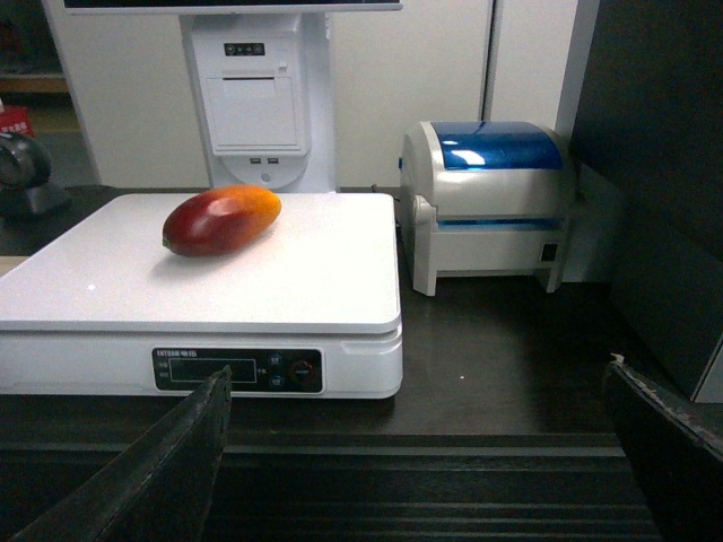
| which nearer point (193, 438) vs point (477, 274) | point (193, 438) |
| point (495, 516) z-depth (m) | 0.400 |
| farther from viewpoint point (524, 167) vs point (49, 335) | point (524, 167) |
